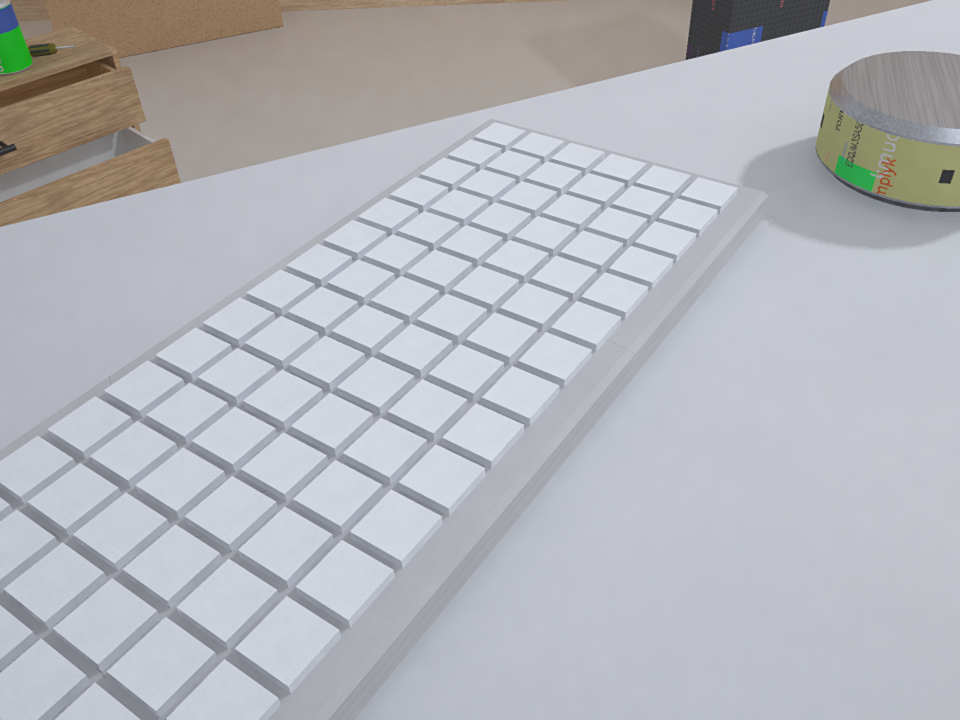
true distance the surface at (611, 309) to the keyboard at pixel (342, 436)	4 inches
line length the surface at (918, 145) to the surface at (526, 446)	8 inches
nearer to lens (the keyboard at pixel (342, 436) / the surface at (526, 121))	The keyboard at pixel (342, 436)
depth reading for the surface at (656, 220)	13 inches
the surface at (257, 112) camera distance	105 inches
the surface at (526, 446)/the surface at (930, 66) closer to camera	The surface at (526, 446)
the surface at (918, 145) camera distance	13 inches
